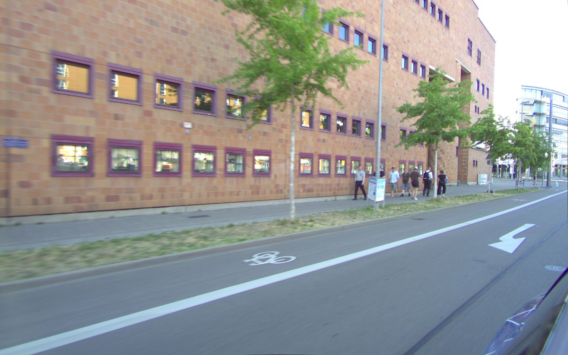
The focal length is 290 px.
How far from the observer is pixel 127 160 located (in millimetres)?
8580

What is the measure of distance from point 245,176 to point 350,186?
632 centimetres

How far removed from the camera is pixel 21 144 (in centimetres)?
690

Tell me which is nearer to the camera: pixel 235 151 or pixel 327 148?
pixel 235 151

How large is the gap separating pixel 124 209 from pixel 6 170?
266 centimetres

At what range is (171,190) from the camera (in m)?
9.18

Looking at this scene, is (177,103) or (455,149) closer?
(177,103)

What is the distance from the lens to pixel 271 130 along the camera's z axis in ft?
38.1

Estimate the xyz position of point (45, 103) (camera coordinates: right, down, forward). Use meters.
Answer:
(-5.74, -1.66, 7.19)

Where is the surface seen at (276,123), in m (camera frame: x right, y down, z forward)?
(-0.15, -1.96, 11.76)

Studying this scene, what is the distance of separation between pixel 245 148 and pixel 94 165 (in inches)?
189

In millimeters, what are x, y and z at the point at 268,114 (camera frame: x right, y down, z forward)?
(-460, -2278, 11576)

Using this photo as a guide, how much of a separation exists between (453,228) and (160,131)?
896cm

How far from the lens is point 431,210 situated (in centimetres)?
1217

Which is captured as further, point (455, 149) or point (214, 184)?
point (455, 149)

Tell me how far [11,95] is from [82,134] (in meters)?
1.55

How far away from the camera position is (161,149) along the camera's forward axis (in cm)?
922

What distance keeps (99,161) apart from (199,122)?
3147mm

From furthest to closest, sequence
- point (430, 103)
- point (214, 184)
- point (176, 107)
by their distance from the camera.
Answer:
1. point (430, 103)
2. point (214, 184)
3. point (176, 107)

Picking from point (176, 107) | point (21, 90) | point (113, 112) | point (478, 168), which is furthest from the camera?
point (478, 168)

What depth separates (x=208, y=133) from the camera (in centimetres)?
992

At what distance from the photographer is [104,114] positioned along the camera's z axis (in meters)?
7.97

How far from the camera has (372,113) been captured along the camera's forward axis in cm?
1590
